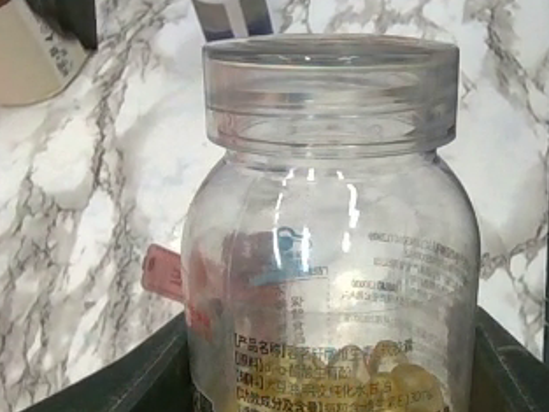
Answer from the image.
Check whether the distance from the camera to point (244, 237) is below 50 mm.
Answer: no
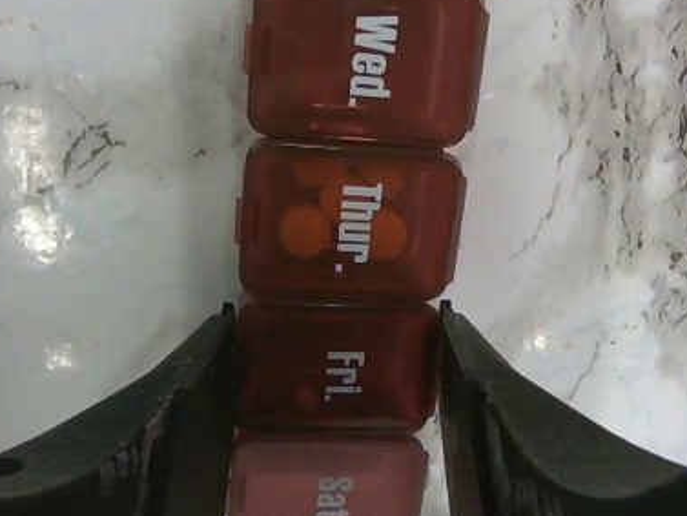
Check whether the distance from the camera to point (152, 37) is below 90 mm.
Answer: no
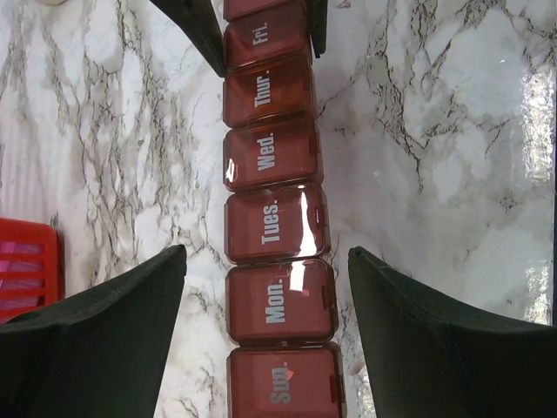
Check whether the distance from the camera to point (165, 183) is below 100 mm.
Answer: no
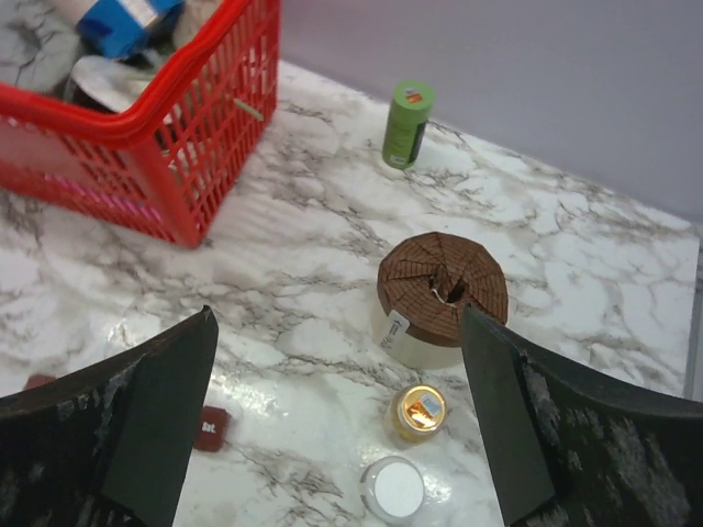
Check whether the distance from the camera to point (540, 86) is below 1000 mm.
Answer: yes
